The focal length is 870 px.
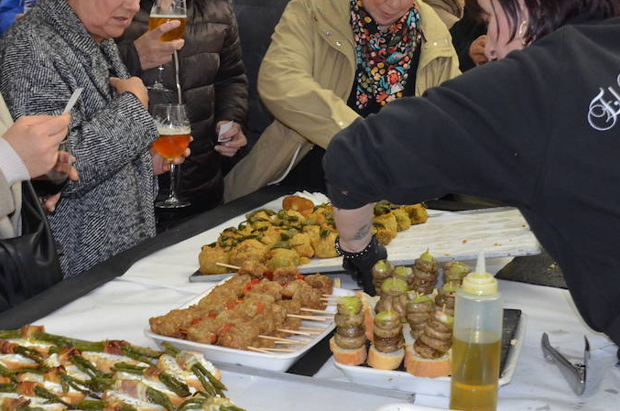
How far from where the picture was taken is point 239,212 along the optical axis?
3089mm

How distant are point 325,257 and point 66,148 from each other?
796 millimetres

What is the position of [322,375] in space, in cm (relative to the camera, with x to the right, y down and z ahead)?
(3, 36, 188)

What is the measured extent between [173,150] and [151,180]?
0.28 metres

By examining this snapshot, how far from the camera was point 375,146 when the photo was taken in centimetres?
163

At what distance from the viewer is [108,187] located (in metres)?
2.70

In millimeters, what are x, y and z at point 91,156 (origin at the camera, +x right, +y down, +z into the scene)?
(-614, -138, 2465)

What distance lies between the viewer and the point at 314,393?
5.78 feet

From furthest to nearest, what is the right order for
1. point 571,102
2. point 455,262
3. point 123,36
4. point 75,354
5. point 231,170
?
point 231,170 → point 123,36 → point 455,262 → point 75,354 → point 571,102

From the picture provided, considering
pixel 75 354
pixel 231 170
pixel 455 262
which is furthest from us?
pixel 231 170

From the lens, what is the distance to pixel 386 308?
196 centimetres

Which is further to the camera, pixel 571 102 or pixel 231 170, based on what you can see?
pixel 231 170

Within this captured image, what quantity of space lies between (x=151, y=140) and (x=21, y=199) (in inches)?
19.9

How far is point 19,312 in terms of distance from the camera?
2.06m

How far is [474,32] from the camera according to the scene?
5.13 meters

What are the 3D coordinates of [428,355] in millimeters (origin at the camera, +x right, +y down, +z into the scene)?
(242, 306, 1797)

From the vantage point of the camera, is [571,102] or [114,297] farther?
[114,297]

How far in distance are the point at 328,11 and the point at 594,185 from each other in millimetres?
2088

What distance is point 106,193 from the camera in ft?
8.86

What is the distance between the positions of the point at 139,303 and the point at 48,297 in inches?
8.7

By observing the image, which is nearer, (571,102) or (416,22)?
(571,102)

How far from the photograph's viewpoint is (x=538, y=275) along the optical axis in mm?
2523

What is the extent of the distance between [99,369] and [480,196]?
0.85 meters
